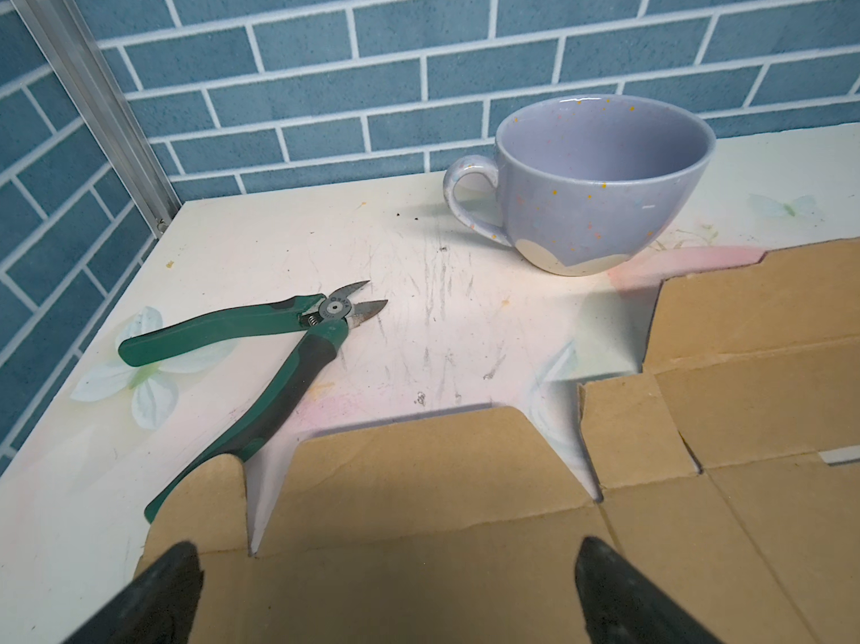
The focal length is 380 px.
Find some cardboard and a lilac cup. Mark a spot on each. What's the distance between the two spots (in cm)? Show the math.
Cardboard: at (442, 494), depth ≈ 18.2 cm
Lilac cup: at (603, 187), depth ≈ 20.0 cm
Difference in the image plane ≈ 16.7 cm
Depth difference = 20.0 − 18.2 = 1.8 cm
Straight-line distance = √(difference in the image plane² + depth difference²) = √(16.7² + 1.8²) = 16.8 cm
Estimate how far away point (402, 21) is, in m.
0.343
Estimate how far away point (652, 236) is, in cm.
23.2
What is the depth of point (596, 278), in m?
0.265
